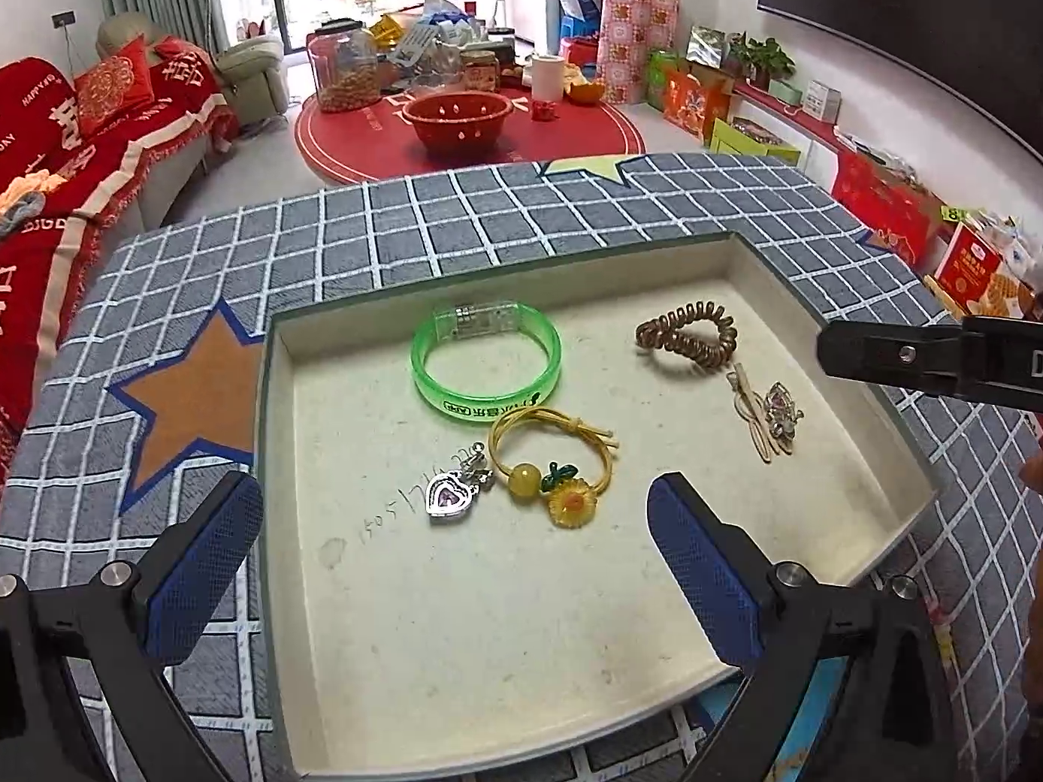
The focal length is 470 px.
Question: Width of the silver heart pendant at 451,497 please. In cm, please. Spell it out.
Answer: Two centimetres.

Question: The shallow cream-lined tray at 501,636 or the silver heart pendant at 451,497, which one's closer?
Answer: The shallow cream-lined tray.

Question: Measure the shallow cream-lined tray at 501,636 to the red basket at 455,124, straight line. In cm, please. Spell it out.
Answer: Sixty-six centimetres.

